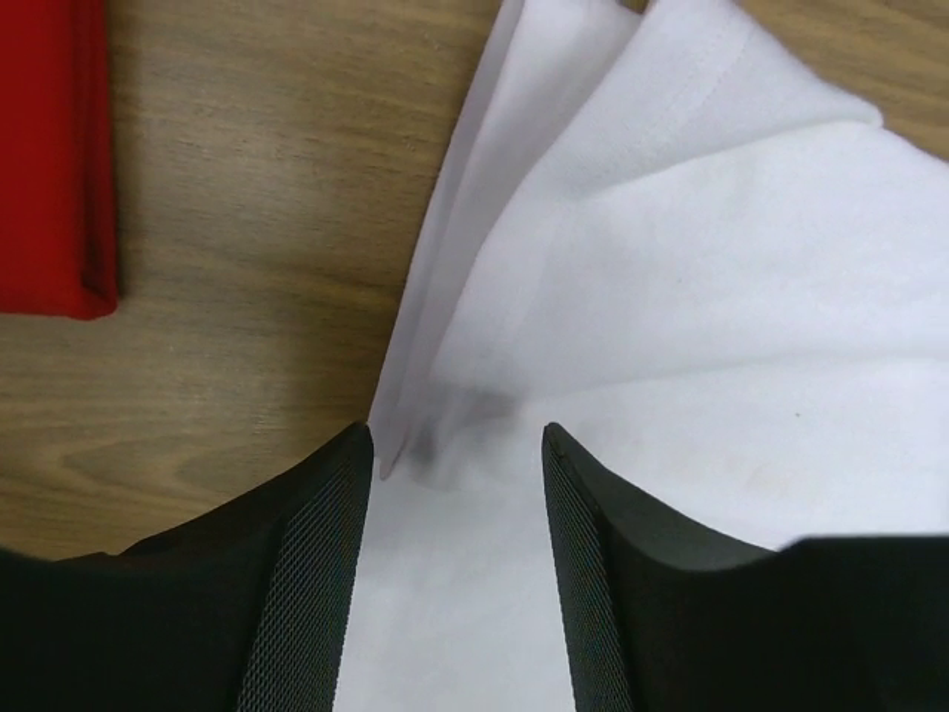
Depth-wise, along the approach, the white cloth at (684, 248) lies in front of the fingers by 5 centimetres.
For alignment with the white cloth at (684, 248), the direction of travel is right.
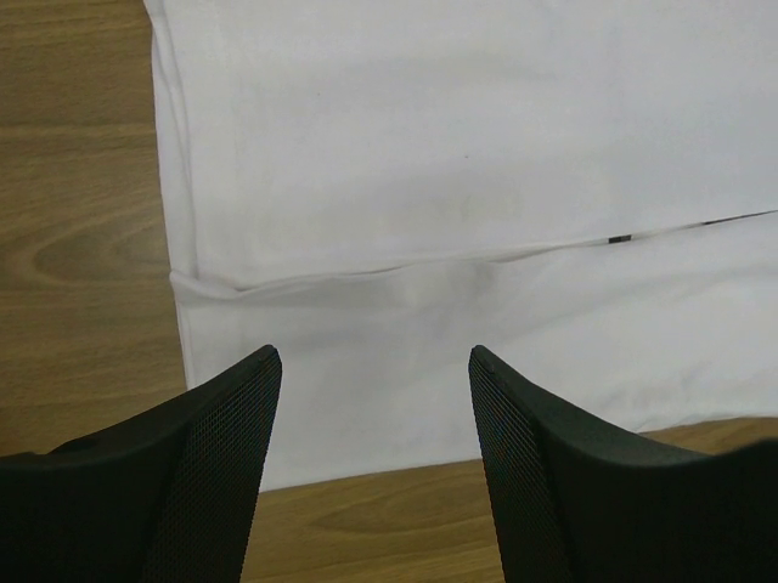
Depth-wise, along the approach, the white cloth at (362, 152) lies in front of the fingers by 10 centimetres.
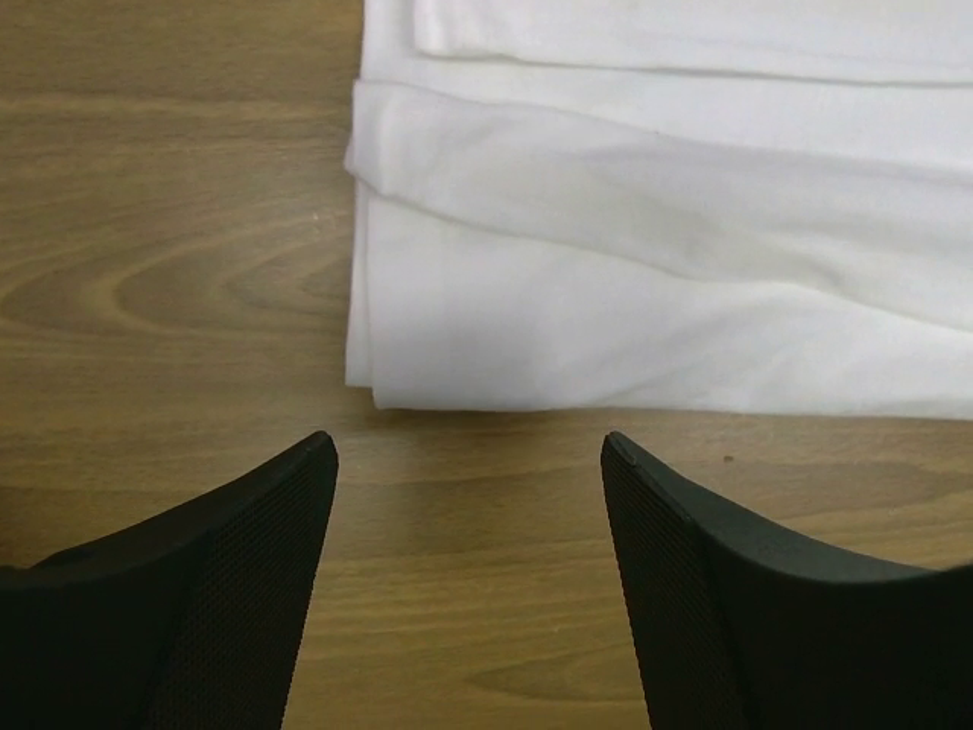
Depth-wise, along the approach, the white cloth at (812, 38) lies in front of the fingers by 10 centimetres.
